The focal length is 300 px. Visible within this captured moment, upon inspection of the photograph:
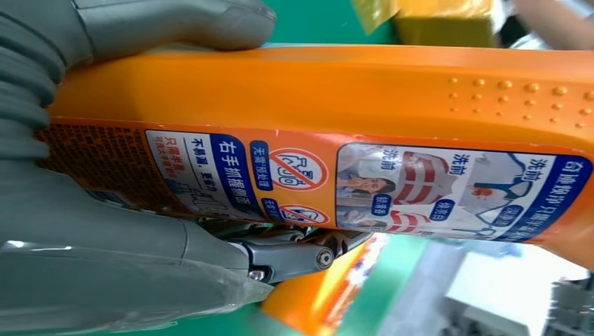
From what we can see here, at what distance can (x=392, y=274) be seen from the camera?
0.593 m

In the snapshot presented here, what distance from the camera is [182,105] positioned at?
9.6 cm

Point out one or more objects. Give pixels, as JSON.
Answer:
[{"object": "orange bottle", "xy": [336, 126]}]

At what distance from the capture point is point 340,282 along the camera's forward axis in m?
0.345
